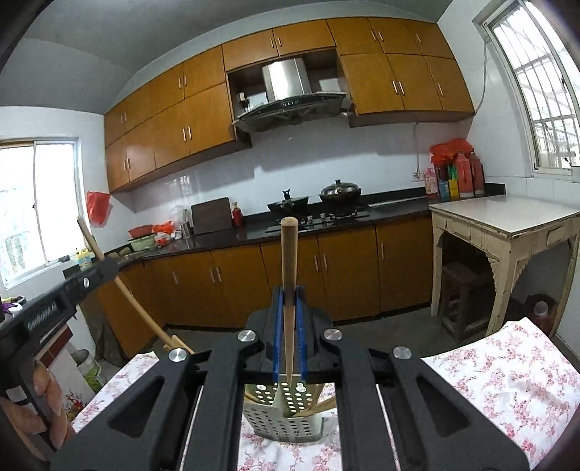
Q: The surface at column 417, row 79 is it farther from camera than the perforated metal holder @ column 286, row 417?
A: yes
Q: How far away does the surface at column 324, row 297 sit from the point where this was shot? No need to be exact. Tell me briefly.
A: Estimated at 1.5 metres.
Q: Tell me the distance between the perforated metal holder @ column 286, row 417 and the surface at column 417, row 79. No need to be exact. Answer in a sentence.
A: It's about 2.0 metres.
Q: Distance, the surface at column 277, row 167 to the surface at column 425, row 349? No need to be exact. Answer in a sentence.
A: It's about 1.8 metres.
